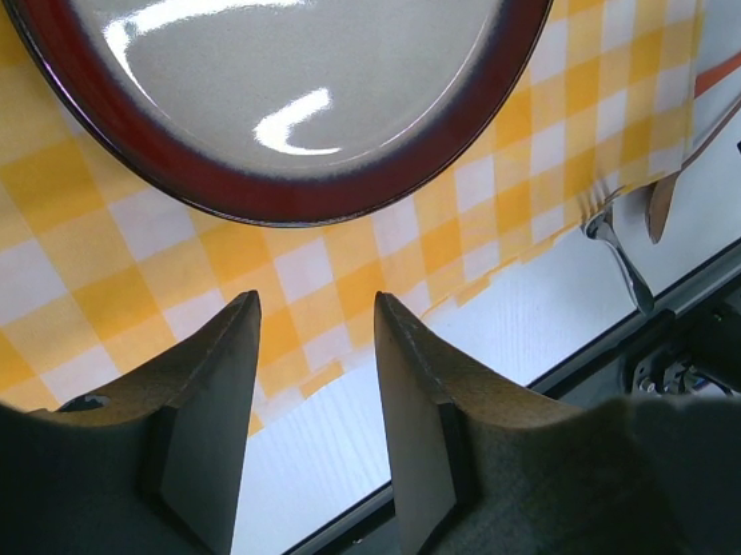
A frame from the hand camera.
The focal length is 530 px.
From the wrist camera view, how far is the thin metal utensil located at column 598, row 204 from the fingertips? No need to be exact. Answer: 25 cm
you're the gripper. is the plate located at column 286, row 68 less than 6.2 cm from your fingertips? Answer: no
